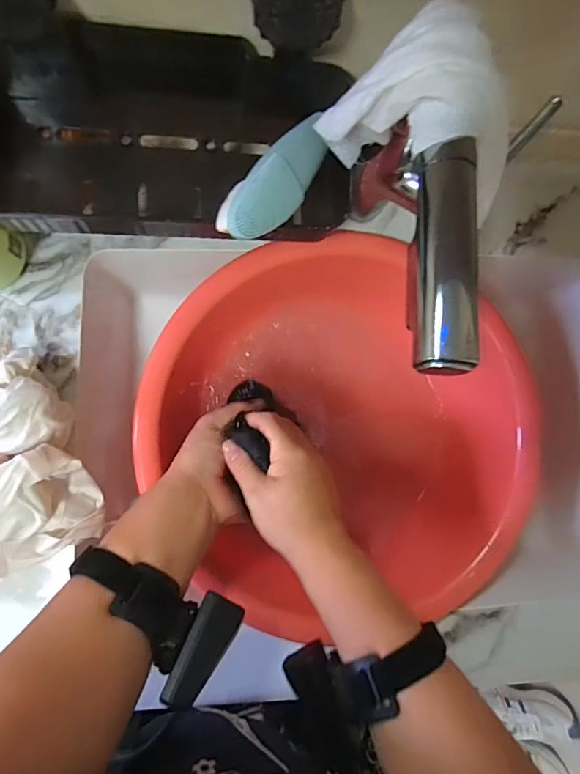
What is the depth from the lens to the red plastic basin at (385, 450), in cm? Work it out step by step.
Edge pixels: (327, 236), (325, 643)
Actual size across the line of sight ≈ 39.9 cm
Apparent size = √((327 − 325)² + (643 − 236)²) = 407 px
Focal length ≈ 480 px
Depth = focal length × actual size ÷ apparent size = 480 × 39.9 ÷ 407 = 47.1 cm
